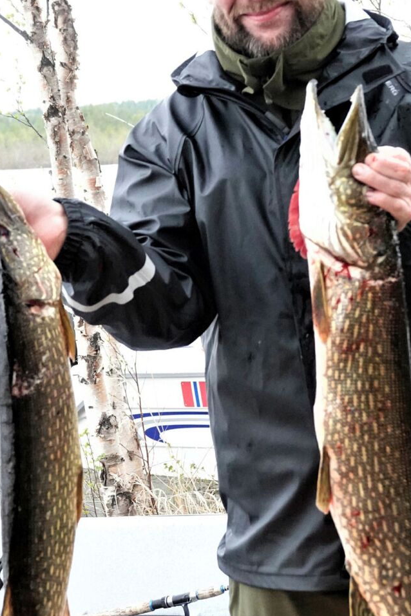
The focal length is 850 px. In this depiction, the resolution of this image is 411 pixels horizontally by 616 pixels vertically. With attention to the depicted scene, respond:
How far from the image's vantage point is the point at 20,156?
8.15 meters

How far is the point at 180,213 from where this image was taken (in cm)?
227

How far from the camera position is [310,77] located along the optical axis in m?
2.25

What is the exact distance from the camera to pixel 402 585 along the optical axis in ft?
5.83

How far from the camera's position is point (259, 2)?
7.25ft

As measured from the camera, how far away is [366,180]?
1608 millimetres

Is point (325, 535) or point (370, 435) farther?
point (325, 535)

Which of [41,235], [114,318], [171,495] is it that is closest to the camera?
[41,235]

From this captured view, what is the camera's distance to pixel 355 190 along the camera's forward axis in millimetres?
1652

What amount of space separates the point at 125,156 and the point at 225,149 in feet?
1.04

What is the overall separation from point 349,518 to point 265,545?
464 mm

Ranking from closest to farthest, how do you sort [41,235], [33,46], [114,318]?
1. [41,235]
2. [114,318]
3. [33,46]

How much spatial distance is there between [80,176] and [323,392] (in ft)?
13.5

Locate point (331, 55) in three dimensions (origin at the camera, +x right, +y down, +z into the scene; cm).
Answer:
(34, -67, 226)

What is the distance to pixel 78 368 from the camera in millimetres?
5632

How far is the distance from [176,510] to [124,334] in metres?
4.26

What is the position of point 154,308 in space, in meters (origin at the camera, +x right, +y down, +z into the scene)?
(-0.12, 0.00, 2.10)

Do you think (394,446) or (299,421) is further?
(299,421)

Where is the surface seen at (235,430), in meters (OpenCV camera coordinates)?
(0.08, 0.33, 2.25)

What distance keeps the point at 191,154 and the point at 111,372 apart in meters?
3.45

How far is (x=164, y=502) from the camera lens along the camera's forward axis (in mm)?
6239

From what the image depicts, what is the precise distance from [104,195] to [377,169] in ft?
13.6

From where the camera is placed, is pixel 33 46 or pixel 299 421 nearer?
pixel 299 421
